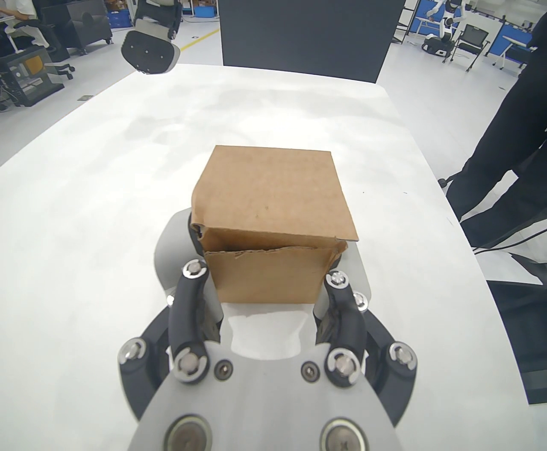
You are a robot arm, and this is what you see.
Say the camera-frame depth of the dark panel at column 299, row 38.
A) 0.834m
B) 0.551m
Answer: A) 0.834m
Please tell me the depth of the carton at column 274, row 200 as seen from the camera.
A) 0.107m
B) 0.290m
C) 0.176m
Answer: A) 0.107m
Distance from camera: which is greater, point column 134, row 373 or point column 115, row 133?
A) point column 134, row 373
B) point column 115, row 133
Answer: B) point column 115, row 133
